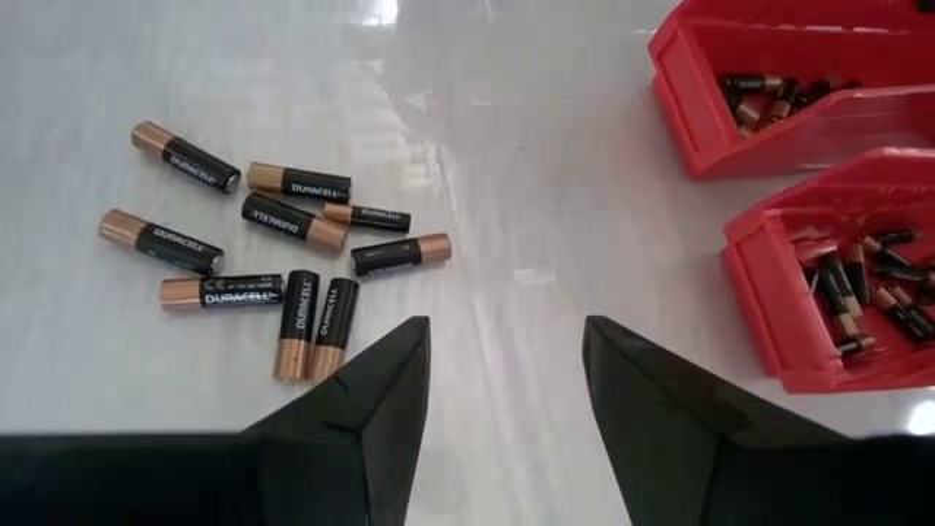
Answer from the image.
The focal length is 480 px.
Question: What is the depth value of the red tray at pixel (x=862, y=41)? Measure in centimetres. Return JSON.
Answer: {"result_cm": 34}

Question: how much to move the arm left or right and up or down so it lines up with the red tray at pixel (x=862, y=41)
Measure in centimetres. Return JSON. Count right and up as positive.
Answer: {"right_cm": 28, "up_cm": 8}

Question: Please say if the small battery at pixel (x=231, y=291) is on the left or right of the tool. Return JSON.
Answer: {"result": "left"}

